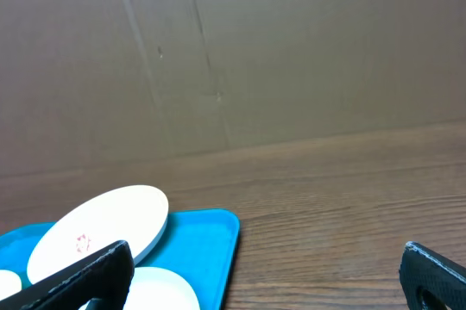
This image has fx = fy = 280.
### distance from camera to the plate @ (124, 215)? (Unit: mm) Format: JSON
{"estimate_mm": 439}

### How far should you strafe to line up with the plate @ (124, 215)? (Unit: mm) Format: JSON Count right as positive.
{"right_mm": -223}

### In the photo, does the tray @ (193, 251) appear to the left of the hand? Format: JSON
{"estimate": true}

